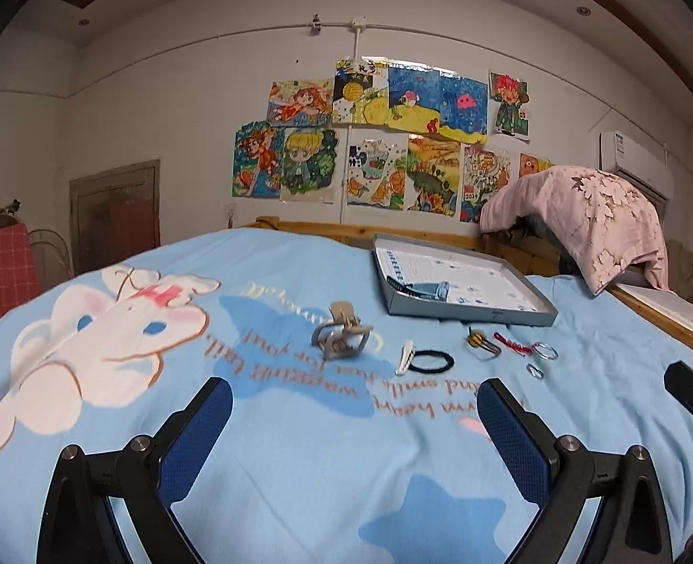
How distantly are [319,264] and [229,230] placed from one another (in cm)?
23.9

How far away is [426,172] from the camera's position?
1.273 metres

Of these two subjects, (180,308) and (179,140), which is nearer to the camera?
(180,308)

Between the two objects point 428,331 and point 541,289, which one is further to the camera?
point 541,289

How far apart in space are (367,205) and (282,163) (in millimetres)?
444

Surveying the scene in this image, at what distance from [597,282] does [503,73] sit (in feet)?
4.116

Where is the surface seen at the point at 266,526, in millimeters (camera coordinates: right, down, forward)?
(-47, 137, 120)

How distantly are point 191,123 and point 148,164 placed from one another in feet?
1.132

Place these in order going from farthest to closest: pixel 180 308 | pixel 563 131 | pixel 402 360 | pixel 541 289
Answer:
pixel 563 131 > pixel 541 289 > pixel 402 360 > pixel 180 308

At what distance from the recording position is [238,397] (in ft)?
0.715

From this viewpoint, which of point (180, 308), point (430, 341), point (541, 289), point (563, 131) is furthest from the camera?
point (563, 131)

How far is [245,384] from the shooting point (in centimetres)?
23.3

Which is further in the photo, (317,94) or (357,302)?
(317,94)

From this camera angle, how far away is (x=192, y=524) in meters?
0.108

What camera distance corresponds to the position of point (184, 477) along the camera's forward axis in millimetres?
62

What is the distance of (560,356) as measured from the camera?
1.126ft

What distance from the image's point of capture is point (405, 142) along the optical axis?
1.236 metres

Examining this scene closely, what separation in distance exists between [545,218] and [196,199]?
4.973ft

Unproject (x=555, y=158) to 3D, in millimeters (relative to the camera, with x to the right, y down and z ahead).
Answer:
(1116, -686, 1195)

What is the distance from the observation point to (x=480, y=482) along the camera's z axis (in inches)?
6.21

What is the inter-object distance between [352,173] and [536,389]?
47.34 inches

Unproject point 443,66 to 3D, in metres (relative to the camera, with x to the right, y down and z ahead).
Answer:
(0.463, -1.068, 1.109)

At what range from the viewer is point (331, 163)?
1.277 meters
